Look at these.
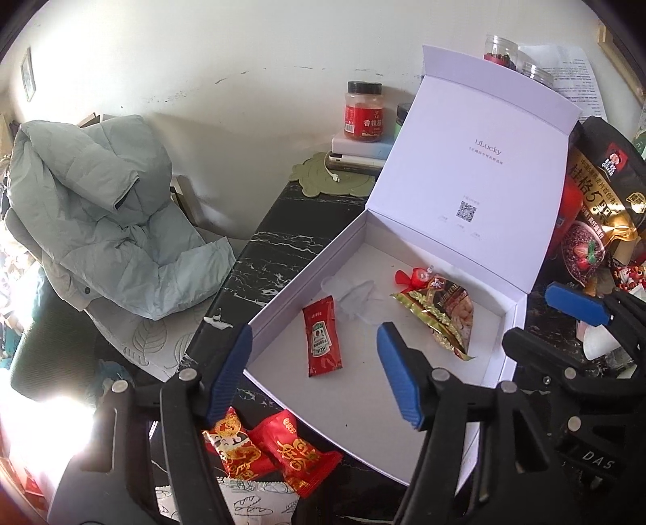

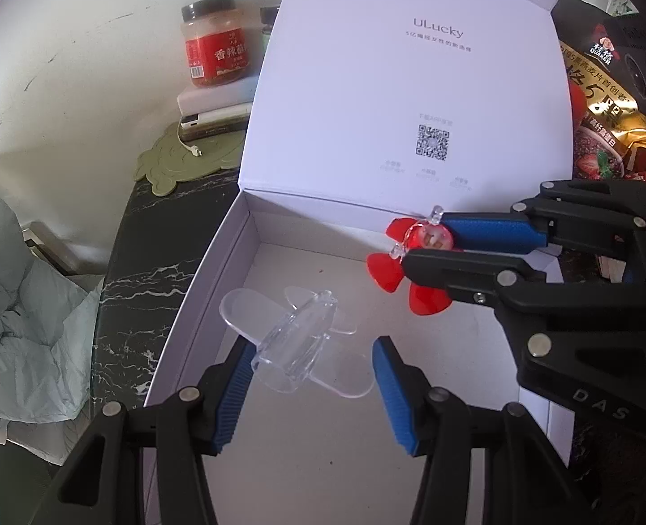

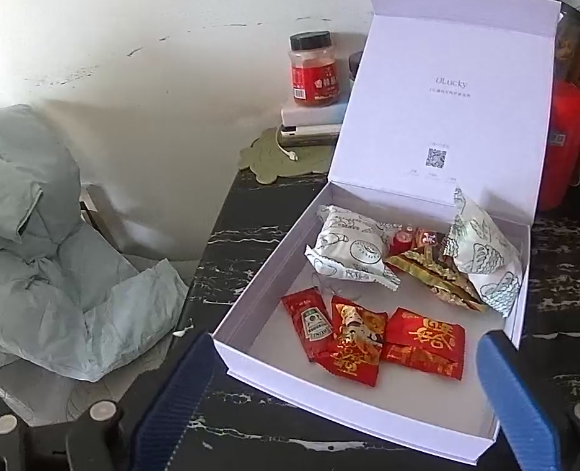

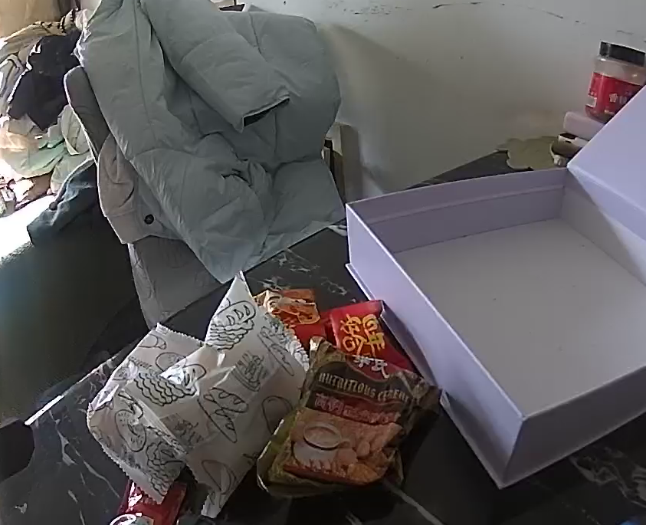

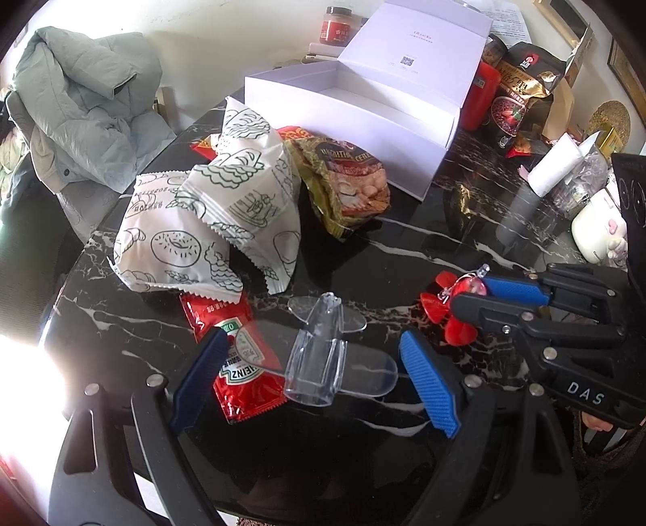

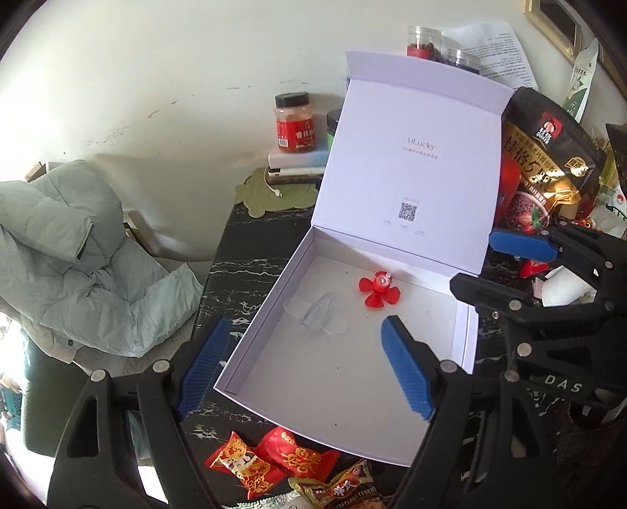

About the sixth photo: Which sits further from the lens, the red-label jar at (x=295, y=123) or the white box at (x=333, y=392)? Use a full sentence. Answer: Depth comparison of the white box at (x=333, y=392) and the red-label jar at (x=295, y=123): the farther is the red-label jar.
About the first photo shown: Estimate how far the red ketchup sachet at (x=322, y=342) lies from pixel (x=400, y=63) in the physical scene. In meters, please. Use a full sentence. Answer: Pixel (x=400, y=63) and the red ketchup sachet at (x=322, y=342) sit about 0.452 meters from each other.
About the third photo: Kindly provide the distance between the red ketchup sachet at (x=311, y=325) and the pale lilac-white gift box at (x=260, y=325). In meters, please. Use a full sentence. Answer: The pale lilac-white gift box at (x=260, y=325) lies at a distance from the red ketchup sachet at (x=311, y=325) of about 0.049 meters.
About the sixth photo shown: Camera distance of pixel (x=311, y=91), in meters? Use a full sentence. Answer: The distance from the camera to pixel (x=311, y=91) comes out to 0.376 meters.
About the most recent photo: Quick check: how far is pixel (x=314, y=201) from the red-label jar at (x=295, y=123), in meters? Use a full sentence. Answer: Measured point to point, pixel (x=314, y=201) and the red-label jar at (x=295, y=123) are 0.143 meters apart.
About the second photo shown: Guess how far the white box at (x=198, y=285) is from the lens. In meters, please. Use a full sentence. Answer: Along the camera's viewing axis, the white box at (x=198, y=285) is 0.132 meters out.
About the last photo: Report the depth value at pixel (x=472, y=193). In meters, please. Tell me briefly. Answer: The range from the camera to pixel (x=472, y=193) is 0.233 meters.
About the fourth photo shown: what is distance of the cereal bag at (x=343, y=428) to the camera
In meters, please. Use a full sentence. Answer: Looking through the camera, the cereal bag at (x=343, y=428) is about 0.221 meters away.
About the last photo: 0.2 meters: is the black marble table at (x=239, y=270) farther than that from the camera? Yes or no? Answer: Yes
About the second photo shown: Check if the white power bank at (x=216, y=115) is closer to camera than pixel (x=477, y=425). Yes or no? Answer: No
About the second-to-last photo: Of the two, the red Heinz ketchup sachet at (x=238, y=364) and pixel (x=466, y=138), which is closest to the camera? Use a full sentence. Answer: Comparing the red Heinz ketchup sachet at (x=238, y=364) and pixel (x=466, y=138), the smaller distance from the camera belongs to the red Heinz ketchup sachet at (x=238, y=364).
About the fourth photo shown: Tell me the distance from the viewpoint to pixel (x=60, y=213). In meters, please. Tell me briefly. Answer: From the lens, pixel (x=60, y=213) is about 0.892 meters away.
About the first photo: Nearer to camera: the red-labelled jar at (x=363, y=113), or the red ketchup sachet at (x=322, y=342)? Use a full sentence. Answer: Depth-wise, of the red-labelled jar at (x=363, y=113) and the red ketchup sachet at (x=322, y=342), the nearer is the red ketchup sachet.
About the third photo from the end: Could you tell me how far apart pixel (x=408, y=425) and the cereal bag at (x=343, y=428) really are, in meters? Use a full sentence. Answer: The distance from pixel (x=408, y=425) to the cereal bag at (x=343, y=428) is 0.033 meters.
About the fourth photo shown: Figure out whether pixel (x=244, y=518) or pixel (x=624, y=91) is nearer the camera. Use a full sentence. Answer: Of pixel (x=624, y=91) and pixel (x=244, y=518), the lower depth value goes to pixel (x=244, y=518).
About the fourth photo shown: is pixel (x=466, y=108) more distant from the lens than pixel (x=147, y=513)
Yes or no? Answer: Yes
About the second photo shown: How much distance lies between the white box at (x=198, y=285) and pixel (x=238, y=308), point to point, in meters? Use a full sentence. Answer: The 3D distance between the white box at (x=198, y=285) and pixel (x=238, y=308) comes to 0.031 meters.
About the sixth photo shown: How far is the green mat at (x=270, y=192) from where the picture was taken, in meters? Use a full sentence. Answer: Looking through the camera, the green mat at (x=270, y=192) is about 0.446 meters away.
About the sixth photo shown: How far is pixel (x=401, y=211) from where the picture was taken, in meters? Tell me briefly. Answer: From the lens, pixel (x=401, y=211) is about 0.264 meters away.
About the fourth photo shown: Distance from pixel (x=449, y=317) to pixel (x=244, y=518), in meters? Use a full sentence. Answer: Measured point to point, pixel (x=244, y=518) and pixel (x=449, y=317) are 0.190 meters apart.
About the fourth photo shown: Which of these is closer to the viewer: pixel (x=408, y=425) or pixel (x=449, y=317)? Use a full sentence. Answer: Checking pixel (x=408, y=425) against pixel (x=449, y=317), the one with less depth is pixel (x=408, y=425).
